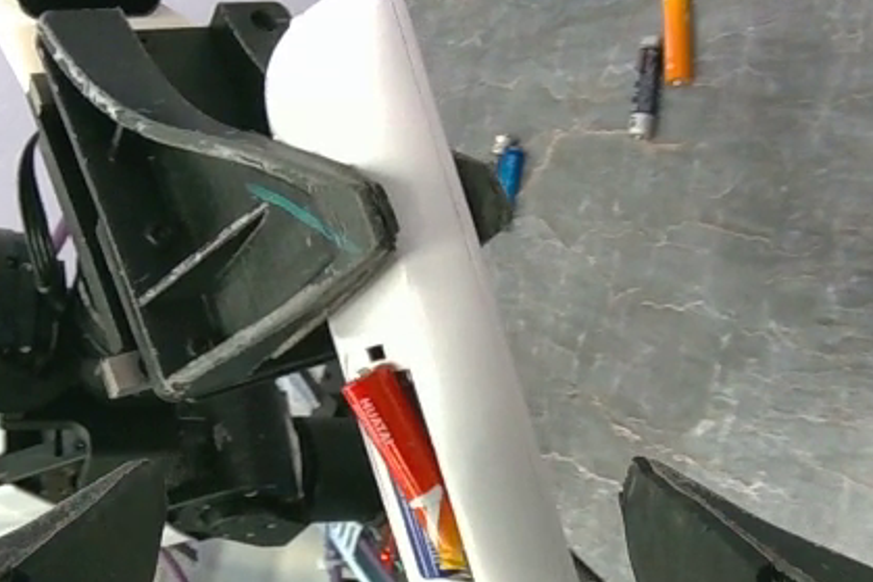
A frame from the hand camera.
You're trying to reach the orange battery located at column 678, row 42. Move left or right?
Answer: right
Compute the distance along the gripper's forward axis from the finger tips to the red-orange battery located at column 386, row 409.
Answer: 16 millimetres
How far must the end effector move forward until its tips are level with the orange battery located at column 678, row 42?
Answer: 239 millimetres
